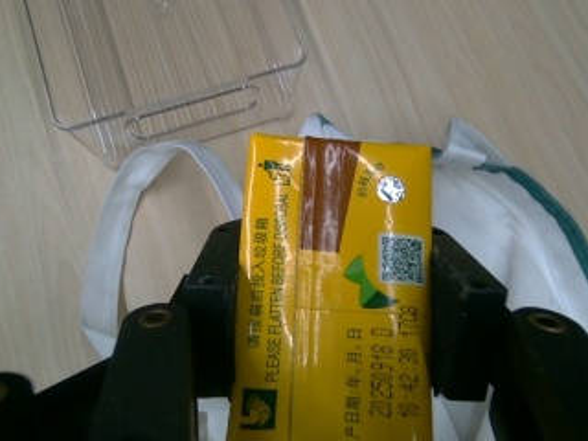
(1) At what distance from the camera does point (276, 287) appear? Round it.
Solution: 3 inches.
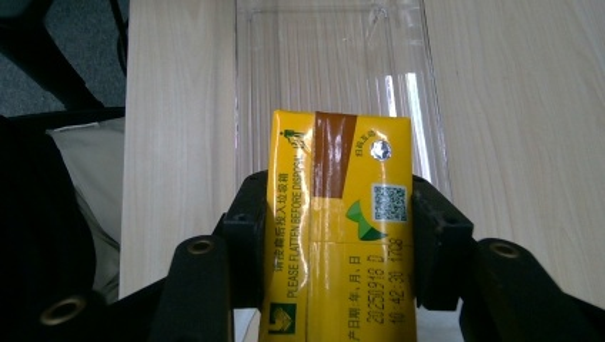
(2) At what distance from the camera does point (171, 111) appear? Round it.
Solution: 12 inches.
